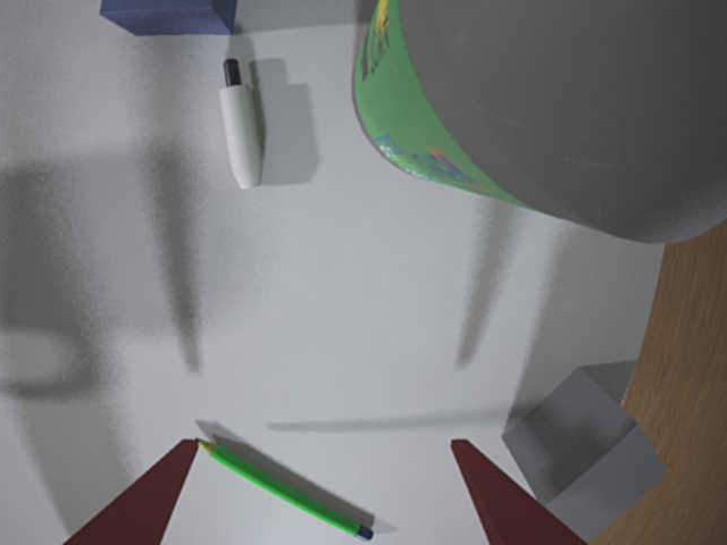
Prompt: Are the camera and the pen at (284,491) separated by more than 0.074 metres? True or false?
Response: True.

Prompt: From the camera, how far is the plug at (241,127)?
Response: The plug at (241,127) sits about 13.6 centimetres away.

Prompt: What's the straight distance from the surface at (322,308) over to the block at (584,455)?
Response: I get 12.4 centimetres.

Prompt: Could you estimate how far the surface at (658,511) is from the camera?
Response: Maybe 128.3 centimetres.

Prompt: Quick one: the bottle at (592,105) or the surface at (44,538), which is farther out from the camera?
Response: The surface at (44,538) is deeper.

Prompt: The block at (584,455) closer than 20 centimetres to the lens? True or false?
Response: True.

